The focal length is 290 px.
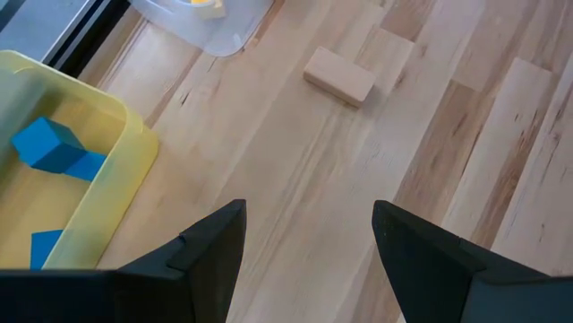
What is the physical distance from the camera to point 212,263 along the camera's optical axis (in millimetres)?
68

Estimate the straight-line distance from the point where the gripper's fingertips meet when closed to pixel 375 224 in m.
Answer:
0.022

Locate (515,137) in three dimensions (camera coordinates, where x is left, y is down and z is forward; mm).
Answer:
(-203, -24, 257)

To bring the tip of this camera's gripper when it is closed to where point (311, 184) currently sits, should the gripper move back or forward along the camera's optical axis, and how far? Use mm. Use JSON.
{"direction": "forward", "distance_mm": 144}

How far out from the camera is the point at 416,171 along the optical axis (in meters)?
0.253

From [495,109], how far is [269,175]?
215 mm

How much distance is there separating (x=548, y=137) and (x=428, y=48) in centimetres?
13.2

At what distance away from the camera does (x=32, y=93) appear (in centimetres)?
25.0

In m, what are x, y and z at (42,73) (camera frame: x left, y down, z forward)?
(0.201, -0.074, 0.235)

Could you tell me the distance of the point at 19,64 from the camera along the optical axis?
22.7cm

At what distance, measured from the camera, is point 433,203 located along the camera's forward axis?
0.248m

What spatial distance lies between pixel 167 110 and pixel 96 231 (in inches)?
4.66

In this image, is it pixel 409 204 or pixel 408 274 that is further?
pixel 409 204

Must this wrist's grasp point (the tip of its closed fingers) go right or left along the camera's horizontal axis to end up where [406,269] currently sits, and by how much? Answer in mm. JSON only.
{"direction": "right", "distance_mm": 24}

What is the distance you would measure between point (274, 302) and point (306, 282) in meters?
0.031

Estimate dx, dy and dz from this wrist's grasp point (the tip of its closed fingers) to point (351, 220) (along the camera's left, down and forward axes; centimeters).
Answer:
(-4.4, 2.9, 13.7)

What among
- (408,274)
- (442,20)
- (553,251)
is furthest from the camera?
(442,20)

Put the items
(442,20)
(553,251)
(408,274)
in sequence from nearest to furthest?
(408,274) → (553,251) → (442,20)

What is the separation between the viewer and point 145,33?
289 mm

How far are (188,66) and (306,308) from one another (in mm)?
243

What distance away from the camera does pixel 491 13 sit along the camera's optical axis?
28.2 centimetres

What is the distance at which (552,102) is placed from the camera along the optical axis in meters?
0.262

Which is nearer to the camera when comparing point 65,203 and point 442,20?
point 65,203

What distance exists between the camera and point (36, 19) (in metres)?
0.295

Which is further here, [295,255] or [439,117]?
[439,117]

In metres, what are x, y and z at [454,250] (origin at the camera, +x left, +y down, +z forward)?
(-0.040, 0.021, 0.069)

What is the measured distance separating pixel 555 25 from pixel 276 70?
0.894ft
